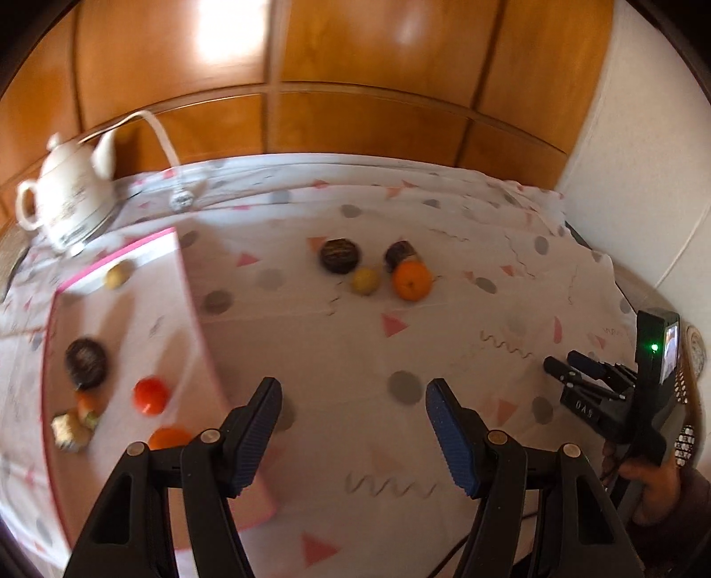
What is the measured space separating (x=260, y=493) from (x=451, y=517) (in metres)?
0.134

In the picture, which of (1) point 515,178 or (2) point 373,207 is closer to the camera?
(2) point 373,207

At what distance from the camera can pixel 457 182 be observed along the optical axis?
0.481 metres

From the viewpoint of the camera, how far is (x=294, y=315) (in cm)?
24.2

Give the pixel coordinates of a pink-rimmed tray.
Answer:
(196,311)

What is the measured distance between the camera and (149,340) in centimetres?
19.5

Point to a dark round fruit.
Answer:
(87, 367)

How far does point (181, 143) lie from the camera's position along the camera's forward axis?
1.121 ft

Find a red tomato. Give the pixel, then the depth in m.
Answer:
(151, 395), 0.149 m

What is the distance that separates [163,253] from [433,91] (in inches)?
20.04

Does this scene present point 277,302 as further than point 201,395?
Yes

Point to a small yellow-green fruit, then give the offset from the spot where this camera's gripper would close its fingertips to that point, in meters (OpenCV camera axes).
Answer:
(365, 281), offset (0.013, -0.062, 0.133)

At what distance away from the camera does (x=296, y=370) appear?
0.209 m

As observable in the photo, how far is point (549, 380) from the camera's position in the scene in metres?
0.231

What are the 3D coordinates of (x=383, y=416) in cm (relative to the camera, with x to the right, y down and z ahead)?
(2.3, 8.0, 19.5)

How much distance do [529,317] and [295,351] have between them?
0.907ft

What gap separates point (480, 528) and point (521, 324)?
0.296m

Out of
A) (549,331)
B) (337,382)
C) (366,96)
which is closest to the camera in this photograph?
(337,382)

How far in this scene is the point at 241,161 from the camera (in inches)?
15.33

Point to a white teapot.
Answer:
(67, 204)

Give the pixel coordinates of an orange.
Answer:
[171,438]

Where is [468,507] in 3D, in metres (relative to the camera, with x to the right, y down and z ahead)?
(0.085, 0.146, 0.150)

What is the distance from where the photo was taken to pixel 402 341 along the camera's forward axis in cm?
24.3
